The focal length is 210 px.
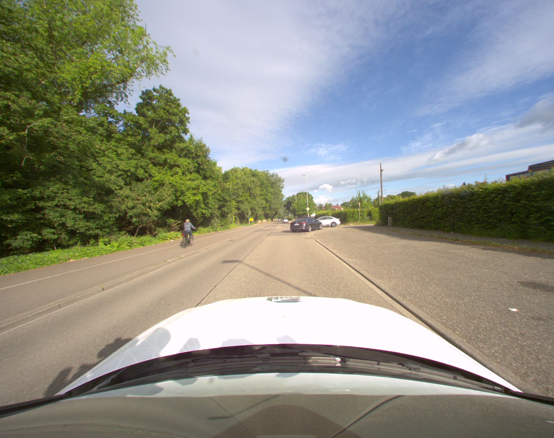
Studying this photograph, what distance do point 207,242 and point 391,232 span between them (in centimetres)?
1288

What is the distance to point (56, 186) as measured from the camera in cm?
963

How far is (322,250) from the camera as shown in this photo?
30.8 ft

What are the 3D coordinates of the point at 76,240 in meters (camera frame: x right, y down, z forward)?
(-10.78, 1.21, 10.93)

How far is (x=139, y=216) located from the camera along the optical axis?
54.1ft

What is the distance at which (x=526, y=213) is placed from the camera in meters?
7.58

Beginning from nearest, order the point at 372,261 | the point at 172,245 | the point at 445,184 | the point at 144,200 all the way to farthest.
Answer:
the point at 372,261, the point at 445,184, the point at 172,245, the point at 144,200

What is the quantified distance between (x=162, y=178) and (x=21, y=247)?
909 centimetres

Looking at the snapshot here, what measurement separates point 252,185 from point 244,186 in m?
3.24

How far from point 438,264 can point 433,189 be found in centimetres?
1045

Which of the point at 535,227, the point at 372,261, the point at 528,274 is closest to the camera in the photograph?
the point at 528,274

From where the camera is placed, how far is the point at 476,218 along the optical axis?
9545 millimetres

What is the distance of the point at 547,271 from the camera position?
4.44 meters

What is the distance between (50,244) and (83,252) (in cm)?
200

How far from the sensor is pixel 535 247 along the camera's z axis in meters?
6.15

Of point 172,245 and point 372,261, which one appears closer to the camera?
point 372,261

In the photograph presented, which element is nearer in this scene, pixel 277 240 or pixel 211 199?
pixel 277 240

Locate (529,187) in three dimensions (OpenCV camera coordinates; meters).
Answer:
(9.02, -1.09, 7.52)

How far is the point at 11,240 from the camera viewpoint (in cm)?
923

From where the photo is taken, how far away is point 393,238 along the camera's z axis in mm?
10875

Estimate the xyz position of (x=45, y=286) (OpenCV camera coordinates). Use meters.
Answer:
(-6.38, 1.84, 5.61)

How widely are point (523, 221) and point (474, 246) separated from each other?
2.21 meters

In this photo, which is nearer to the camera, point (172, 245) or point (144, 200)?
point (172, 245)
